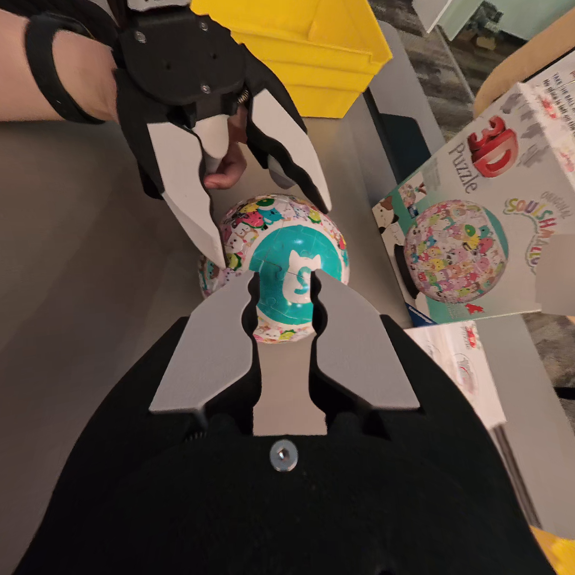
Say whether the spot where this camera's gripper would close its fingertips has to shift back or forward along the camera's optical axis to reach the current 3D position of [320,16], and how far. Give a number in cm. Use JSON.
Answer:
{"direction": "forward", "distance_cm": 25.8}

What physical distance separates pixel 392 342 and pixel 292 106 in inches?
6.90

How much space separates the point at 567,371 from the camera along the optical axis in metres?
1.608

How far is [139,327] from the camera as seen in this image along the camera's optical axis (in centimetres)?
23.0

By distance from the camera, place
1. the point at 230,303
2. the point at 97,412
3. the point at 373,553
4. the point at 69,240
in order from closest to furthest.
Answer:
the point at 373,553 < the point at 97,412 < the point at 230,303 < the point at 69,240

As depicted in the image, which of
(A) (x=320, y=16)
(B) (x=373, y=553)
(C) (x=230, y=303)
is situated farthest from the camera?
(A) (x=320, y=16)

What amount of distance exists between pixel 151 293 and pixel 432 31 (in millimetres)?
3662

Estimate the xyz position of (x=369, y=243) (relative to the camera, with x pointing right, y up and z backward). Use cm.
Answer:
(12.2, 6.6, -35.8)

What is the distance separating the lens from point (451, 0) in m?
2.121

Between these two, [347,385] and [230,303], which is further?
[230,303]

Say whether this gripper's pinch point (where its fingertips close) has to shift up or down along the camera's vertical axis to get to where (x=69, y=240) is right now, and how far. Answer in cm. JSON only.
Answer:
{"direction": "up", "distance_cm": 3.8}

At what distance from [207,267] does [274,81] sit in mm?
139

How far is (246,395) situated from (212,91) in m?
0.177

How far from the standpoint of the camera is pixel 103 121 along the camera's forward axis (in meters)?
0.232

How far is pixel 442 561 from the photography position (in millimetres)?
38

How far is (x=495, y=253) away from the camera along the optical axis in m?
0.240

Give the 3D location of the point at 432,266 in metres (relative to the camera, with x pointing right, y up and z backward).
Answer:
(0.182, 0.026, -0.302)

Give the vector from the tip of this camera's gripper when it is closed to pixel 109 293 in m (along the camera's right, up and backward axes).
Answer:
(-0.168, -0.013, -0.084)

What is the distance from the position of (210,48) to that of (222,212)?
155 millimetres

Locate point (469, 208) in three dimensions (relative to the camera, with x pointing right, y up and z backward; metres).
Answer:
(0.192, 0.083, -0.254)

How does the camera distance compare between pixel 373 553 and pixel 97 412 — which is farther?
pixel 97 412

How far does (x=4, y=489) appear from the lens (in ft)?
0.572

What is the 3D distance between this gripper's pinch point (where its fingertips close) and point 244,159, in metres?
0.138

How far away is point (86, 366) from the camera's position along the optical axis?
209mm

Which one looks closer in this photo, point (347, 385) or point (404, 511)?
point (404, 511)

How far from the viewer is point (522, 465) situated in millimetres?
344

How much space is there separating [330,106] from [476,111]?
0.194 m
